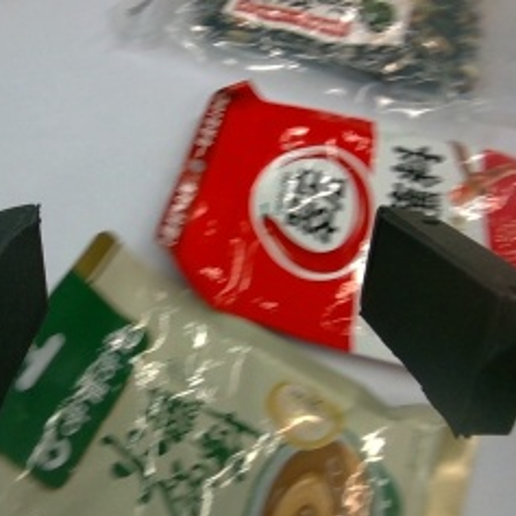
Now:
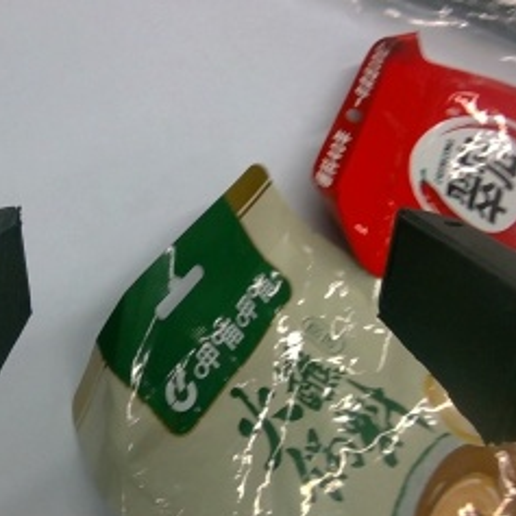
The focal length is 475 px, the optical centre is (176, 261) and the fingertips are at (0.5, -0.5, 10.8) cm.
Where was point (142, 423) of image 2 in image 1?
[20, 487]
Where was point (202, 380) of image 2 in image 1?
[72, 436]
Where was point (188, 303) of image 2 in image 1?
[51, 370]
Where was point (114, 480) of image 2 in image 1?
out of view
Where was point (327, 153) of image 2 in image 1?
[172, 206]
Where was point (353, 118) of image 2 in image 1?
[197, 168]
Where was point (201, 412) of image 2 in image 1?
[74, 465]
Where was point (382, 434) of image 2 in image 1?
[233, 454]
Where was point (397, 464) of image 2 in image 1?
[244, 479]
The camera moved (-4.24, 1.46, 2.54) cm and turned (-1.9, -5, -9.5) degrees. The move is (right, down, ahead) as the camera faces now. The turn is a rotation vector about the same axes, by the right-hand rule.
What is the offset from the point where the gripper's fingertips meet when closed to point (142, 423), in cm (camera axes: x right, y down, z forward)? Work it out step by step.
Match in image 1: (20, 487)
Lens distortion: small
Without the rotation = (20, 487) rotated by (1.9, 5, 9.5) degrees = (34, 438)
Shift in x = 34 - 142 = -108 px
Pixels from centre = 34 - 176 = -142 px
Depth = (focal length * move right - pixels from centre * move ahead) / shift = (475 * (-4.24) - (-142) * 2.54) / (-108) = (-2014 - (-360.68)) / (-108) = -1653.32 / (-108) = 15.3 cm
Right of the camera = (x - centre x) * depth / focal length = (142 - 176) * 15.3 / 475 = -1.1 cm
Down from the camera = (y - centre y) * depth / focal length = (423 - 261) * 15.3 / 475 = 5.2 cm
Offset = (right, down, depth) - fingertips = (-1.1, 5.2, 15.3) - (0.5, -0.5, 10.8) = (-1.6, 5.7, 4.5) cm
Between the fingers? no
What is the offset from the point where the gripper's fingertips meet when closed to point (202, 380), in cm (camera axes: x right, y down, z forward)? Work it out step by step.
Match in image 1: (72, 436)
Lens distortion: small
Without the rotation = (72, 436) rotated by (1.9, 5, 9.5) degrees = (90, 400)
Shift in x = 90 - 202 = -112 px
Pixels from centre = 90 - 176 = -86 px
Depth = (focal length * move right - pixels from centre * move ahead) / shift = (475 * (-4.24) - (-86) * 2.54) / (-112) = (-2014 - (-218.44)) / (-112) = -1795.56 / (-112) = 16.0 cm
Right of the camera = (x - centre x) * depth / focal length = (202 - 176) * 16.0 / 475 = 0.9 cm
Down from the camera = (y - centre y) * depth / focal length = (380 - 261) * 16.0 / 475 = 4.0 cm
Offset = (right, down, depth) - fingertips = (0.9, 4.0, 16.0) - (0.5, -0.5, 10.8) = (0.4, 4.5, 5.2) cm
Between the fingers? no
